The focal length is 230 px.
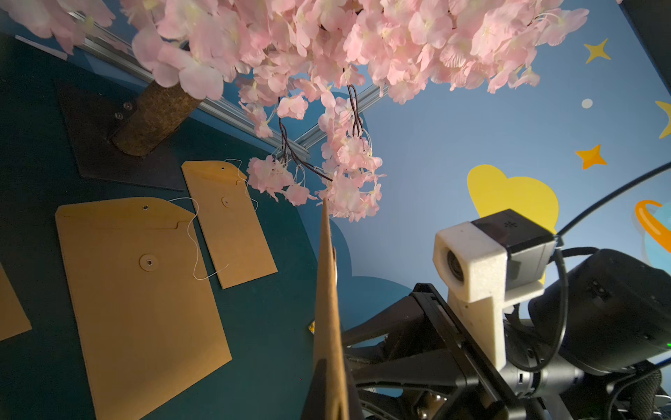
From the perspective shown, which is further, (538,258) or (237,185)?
(237,185)

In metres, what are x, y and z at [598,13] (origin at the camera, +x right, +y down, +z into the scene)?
(0.621, -0.468, 0.549)

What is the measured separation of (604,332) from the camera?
0.147m

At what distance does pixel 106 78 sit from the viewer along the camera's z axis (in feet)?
1.217

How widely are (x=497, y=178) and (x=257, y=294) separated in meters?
0.677

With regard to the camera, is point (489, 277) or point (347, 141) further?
point (347, 141)

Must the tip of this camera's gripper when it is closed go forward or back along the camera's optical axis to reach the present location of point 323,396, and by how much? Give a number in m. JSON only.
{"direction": "back", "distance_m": 0.024}

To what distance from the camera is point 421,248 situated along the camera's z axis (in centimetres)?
72.5

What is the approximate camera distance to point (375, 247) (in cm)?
77.7

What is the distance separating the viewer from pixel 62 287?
0.807 ft

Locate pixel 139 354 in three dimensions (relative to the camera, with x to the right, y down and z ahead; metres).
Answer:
(-0.229, 0.140, 0.280)

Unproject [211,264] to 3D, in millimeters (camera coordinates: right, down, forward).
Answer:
(-212, 59, 418)

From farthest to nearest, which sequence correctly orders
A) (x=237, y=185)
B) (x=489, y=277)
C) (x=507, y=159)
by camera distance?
(x=507, y=159), (x=237, y=185), (x=489, y=277)

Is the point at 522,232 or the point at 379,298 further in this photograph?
the point at 379,298

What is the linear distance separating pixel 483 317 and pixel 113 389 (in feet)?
1.185

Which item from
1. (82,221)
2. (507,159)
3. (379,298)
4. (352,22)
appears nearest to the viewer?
(352,22)

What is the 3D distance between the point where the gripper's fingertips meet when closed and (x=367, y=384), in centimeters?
8.5

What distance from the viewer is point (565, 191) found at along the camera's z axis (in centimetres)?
59.0

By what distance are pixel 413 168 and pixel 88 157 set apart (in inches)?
27.92

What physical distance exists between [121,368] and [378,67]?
405 mm

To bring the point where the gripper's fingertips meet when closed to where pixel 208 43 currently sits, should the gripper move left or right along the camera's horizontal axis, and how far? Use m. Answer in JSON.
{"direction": "left", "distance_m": 0.069}

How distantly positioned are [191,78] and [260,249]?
434 millimetres

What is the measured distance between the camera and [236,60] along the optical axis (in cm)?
22.8

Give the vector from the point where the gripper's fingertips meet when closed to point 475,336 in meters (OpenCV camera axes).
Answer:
(0.100, 0.020, 0.068)

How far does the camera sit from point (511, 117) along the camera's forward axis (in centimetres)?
62.1

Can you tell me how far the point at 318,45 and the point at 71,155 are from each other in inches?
13.03

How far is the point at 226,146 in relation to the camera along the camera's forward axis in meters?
0.575
